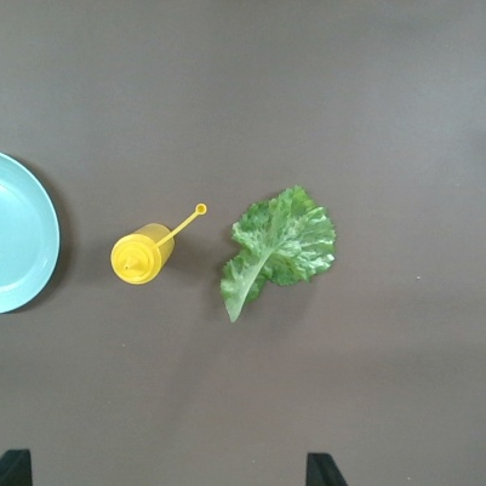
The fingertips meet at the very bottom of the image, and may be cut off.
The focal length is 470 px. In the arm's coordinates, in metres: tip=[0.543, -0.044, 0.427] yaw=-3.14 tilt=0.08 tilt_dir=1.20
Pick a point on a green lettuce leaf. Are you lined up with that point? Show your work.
Green lettuce leaf: at (286, 233)
Where the gripper would land: (202, 275)
Gap right in the image: about 0.102 m
Gap up in the image: about 0.052 m
Image right, in the arm's axes = (cos(yaw), sin(yaw)) = (cos(-3.14), sin(-3.14)) = (-1.000, -0.002)
Image up, in the arm's axes = (-sin(yaw), cos(yaw)) = (0.002, -1.000)
Move = gap right * image right + gap up * image up = 0.102 * (-1.000, -0.002) + 0.052 * (0.002, -1.000) = (-0.102, -0.052) m
New position = tip + move = (0.543, -0.044) + (-0.102, -0.052) = (0.441, -0.096) m
Distance to move = sqrt((-0.102)^2 + (-0.052)^2) = 0.114 m
Lined up (within 0.02 m)? 0.114 >= 0.02, so no
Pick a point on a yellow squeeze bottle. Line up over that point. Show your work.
Yellow squeeze bottle: at (141, 255)
Where the gripper would land: (202, 275)
Gap right in the image: about -0.051 m
Gap up in the image: about 0.042 m
Image right, in the arm's axes = (cos(yaw), sin(yaw)) = (cos(-3.14), sin(-3.14)) = (-1.000, -0.002)
Image up, in the arm's axes = (-sin(yaw), cos(yaw)) = (0.002, -1.000)
Move = gap right * image right + gap up * image up = -0.051 * (-1.000, -0.002) + 0.042 * (0.002, -1.000) = (0.051, -0.042) m
New position = tip + move = (0.543, -0.044) + (0.051, -0.042) = (0.594, -0.086) m
Distance to move = sqrt(0.051^2 + (-0.042)^2) = 0.066 m
Lined up to begin with (within 0.02 m)? 0.066 >= 0.02, so no
